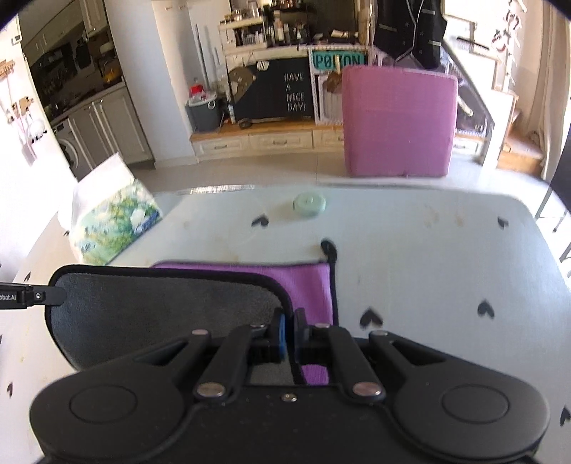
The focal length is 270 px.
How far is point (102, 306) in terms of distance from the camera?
6.96 inches

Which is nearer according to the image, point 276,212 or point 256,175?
point 276,212

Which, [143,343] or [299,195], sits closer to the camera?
[143,343]

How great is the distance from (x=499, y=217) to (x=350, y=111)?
1291 millimetres

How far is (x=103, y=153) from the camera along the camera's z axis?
6.716 ft

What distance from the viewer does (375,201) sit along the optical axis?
416 mm

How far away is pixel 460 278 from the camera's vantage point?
302 millimetres

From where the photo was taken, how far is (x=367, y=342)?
0.088 m

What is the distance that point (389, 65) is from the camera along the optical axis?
1.305 m

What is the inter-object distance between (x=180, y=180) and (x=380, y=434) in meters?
2.173

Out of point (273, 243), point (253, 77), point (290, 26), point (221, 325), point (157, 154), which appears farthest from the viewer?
point (157, 154)

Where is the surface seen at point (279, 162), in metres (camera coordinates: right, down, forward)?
(-0.081, -0.627, 1.883)

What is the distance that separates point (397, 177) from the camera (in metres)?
1.648

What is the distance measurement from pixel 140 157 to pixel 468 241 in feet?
8.452

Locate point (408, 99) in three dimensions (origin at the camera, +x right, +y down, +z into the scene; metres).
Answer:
(0.698, -0.885, 1.295)

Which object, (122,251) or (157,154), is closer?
(122,251)

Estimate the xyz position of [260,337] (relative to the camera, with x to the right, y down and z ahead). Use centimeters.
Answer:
(-1.1, 3.3, 9.4)

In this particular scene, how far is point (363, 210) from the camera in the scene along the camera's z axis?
0.406 m

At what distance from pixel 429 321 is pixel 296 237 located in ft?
0.704

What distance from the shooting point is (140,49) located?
130.0 cm

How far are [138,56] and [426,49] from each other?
6.537ft

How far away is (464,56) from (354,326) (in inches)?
75.94

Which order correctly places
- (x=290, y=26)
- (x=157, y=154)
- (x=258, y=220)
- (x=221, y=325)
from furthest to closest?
(x=157, y=154), (x=290, y=26), (x=258, y=220), (x=221, y=325)
